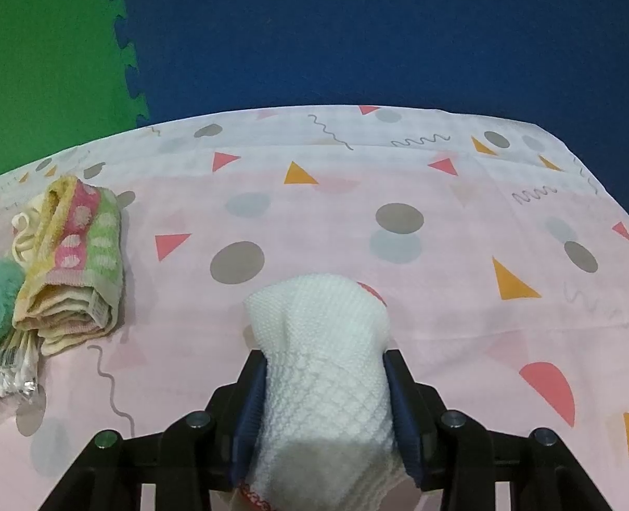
Question: Say the depth of the surface at (294, 151). (Unit: mm) Answer in JSON.
Answer: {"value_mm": 266}

Question: Say the depth of the white waffle-knit cloth located at (324, 329). (Unit: mm) Answer in JSON.
Answer: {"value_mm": 108}

Question: Say the depth of the folded towel located at (78, 251). (Unit: mm) Answer in JSON.
Answer: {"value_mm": 148}

Question: Say the depth of the table located at (381, 247). (Unit: mm) Answer in JSON.
Answer: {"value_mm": 179}

Question: Say the depth of the surface at (278, 381). (Unit: mm) Answer in JSON.
Answer: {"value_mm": 97}

Question: Say the depth of the surface at (375, 440). (Unit: mm) Answer in JSON.
Answer: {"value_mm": 79}

Question: How far from the surface at (155, 35) is the surface at (278, 381) (mm)? Answer in JSON.
Answer: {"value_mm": 398}

Question: Which is nearer in depth, the surface at (351, 189) or the surface at (155, 35)? Answer in JSON.
Answer: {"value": "surface at (351, 189)"}

